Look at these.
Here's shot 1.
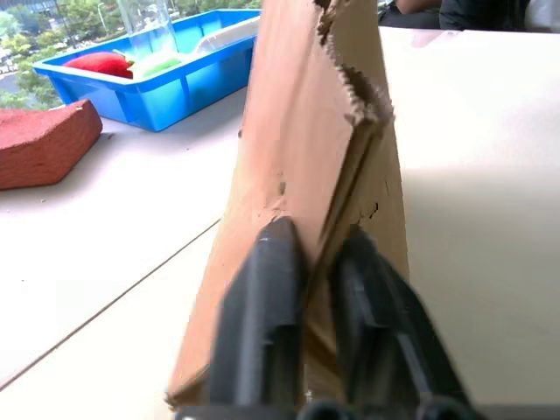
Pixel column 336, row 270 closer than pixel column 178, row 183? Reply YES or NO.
YES
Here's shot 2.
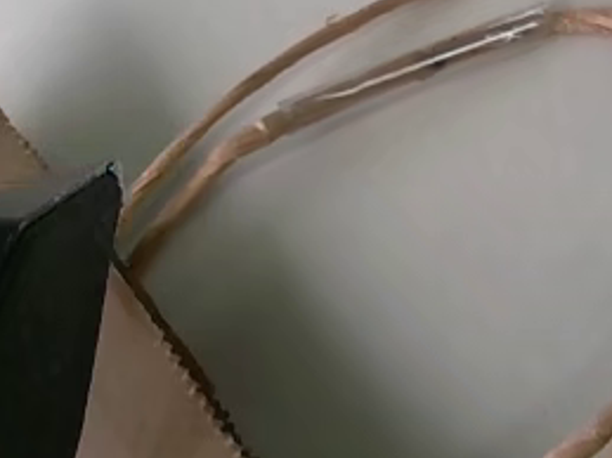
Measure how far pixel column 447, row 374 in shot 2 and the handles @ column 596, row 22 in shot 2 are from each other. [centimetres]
5.7
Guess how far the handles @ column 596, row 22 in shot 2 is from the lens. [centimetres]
13.7
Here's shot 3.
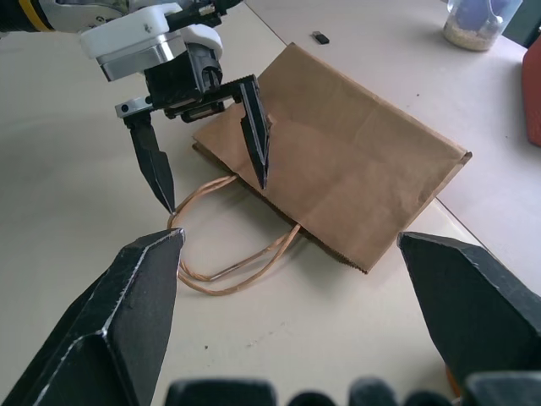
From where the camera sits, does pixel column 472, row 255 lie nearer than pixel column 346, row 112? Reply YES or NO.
YES
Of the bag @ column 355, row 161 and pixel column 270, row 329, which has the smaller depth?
pixel column 270, row 329
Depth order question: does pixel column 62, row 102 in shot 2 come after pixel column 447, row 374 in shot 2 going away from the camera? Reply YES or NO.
YES
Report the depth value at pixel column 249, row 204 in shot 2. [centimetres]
15.6
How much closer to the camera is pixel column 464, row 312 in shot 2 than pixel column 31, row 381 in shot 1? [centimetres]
2.4
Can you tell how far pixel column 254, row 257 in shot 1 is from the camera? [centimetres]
6.8
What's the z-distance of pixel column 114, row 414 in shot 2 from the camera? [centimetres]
13.3
